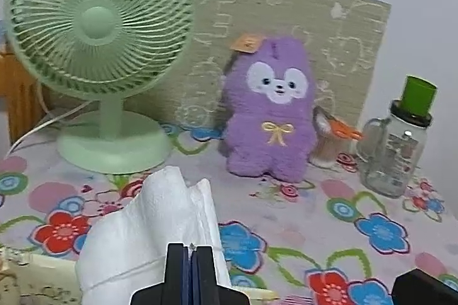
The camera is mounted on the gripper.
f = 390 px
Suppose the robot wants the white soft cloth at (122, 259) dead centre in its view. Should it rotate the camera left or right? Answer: left
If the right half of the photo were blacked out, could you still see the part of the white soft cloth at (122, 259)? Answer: yes
